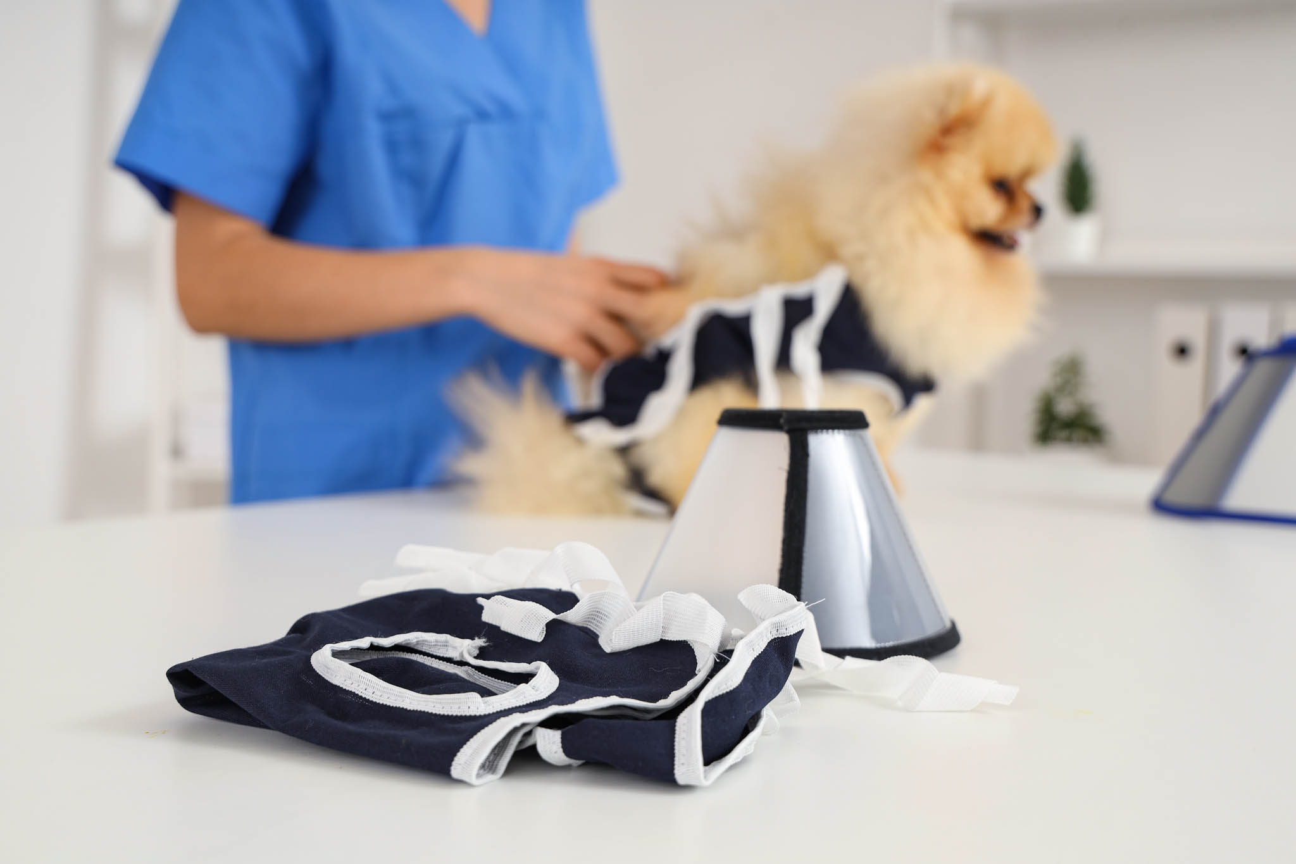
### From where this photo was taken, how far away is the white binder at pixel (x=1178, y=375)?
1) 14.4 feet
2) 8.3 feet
2

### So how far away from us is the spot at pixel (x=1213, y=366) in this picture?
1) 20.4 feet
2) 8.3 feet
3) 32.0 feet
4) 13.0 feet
2

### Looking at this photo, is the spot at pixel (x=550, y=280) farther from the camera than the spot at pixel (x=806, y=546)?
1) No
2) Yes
2

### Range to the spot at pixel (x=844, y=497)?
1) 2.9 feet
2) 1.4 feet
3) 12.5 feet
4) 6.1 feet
1

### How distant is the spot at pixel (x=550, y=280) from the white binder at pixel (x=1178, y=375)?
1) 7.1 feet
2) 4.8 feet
2

